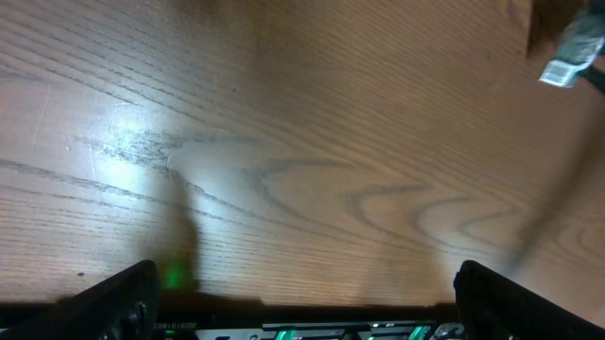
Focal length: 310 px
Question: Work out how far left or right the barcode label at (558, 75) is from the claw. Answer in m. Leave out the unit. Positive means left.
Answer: -0.235

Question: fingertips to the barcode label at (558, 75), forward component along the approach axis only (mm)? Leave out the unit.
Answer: 222

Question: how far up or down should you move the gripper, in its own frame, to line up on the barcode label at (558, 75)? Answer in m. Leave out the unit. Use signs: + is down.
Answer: -0.028

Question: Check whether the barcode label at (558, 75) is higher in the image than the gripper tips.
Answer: yes

